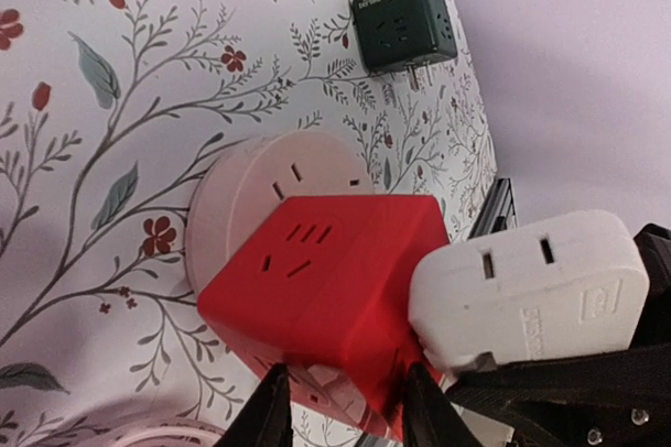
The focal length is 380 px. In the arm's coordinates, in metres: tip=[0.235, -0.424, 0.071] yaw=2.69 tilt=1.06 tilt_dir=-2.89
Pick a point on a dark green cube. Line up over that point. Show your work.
Dark green cube: pixel (401, 17)
Where the gripper would land: (346, 381)
Offset right in the picture ≈ 0.110 m
Offset up in the picture ≈ 0.188 m
Picture right, in the arm's axes = (cos(yaw), sin(yaw)) = (cos(2.69), sin(2.69)) = (-0.900, 0.436)
Picture up, in the arm's axes = (-sin(yaw), cos(yaw)) = (-0.436, -0.900)
Move = offset right × picture right + offset up × picture up = 0.110 × (-0.900, 0.436) + 0.188 × (-0.436, -0.900) = (-0.181, -0.121) m
New position = tip + move = (0.235, -0.424) + (-0.181, -0.121) = (0.054, -0.545) m
Distance to move = √((-0.181)² + (-0.121)²) = 0.218 m
Lined up already (within 0.02 m)? 0.218 ≥ 0.02, so no
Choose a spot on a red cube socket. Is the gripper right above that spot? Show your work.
Red cube socket: pixel (311, 296)
Where the gripper would land: (346, 381)
Offset right in the picture ≈ -0.009 m
Offset up in the picture ≈ 0.025 m
Picture right, in the arm's axes = (cos(yaw), sin(yaw)) = (cos(2.69), sin(2.69)) = (-0.900, 0.436)
Picture up, in the arm's axes = (-sin(yaw), cos(yaw)) = (-0.436, -0.900)
Move = offset right × picture right + offset up × picture up = -0.009 × (-0.900, 0.436) + 0.025 × (-0.436, -0.900) = (-0.003, -0.026) m
New position = tip + move = (0.235, -0.424) + (-0.003, -0.026) = (0.232, -0.450) m
Distance to move = √((-0.003)² + (-0.026)²) = 0.026 m
Lined up (within 0.02 m)? 0.026 ≥ 0.02, so no
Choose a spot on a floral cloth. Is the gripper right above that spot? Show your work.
Floral cloth: pixel (157, 46)
Where the gripper would land: (346, 381)
Offset right in the picture ≈ -0.029 m
Offset up in the picture ≈ 0.115 m
Picture right, in the arm's axes = (cos(yaw), sin(yaw)) = (cos(2.69), sin(2.69)) = (-0.900, 0.436)
Picture up, in the arm's axes = (-sin(yaw), cos(yaw)) = (-0.436, -0.900)
Move = offset right × picture right + offset up × picture up = -0.029 × (-0.900, 0.436) + 0.115 × (-0.436, -0.900) = (-0.024, -0.116) m
New position = tip + move = (0.235, -0.424) + (-0.024, -0.116) = (0.211, -0.540) m
Distance to move = √((-0.024)² + (-0.116)²) = 0.118 m
Lined up (within 0.02 m)? 0.118 ≥ 0.02, so no
